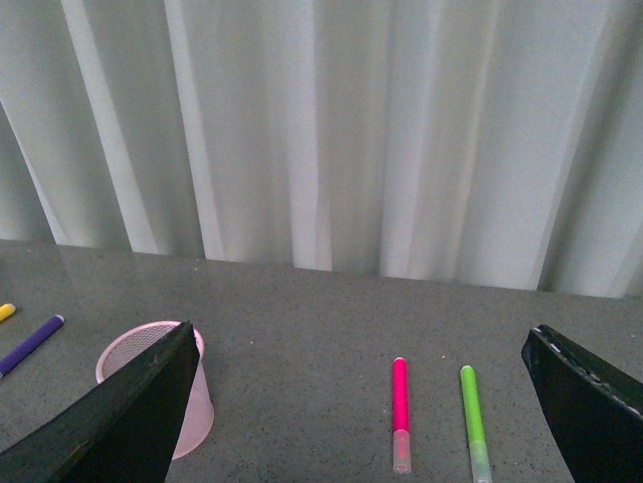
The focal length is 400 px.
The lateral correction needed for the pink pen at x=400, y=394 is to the right.
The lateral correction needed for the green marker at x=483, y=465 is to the right.
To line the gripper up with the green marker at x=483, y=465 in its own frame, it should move 13.7cm to the right and 27.8cm down.
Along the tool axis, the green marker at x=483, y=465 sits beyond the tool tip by 13.4cm.
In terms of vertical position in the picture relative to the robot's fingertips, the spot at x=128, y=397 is further down.
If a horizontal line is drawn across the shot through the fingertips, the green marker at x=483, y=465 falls below it.
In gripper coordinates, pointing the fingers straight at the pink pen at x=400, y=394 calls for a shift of 7.5cm to the right and 27.9cm down.
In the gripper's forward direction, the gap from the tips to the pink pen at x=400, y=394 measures 21.2cm.
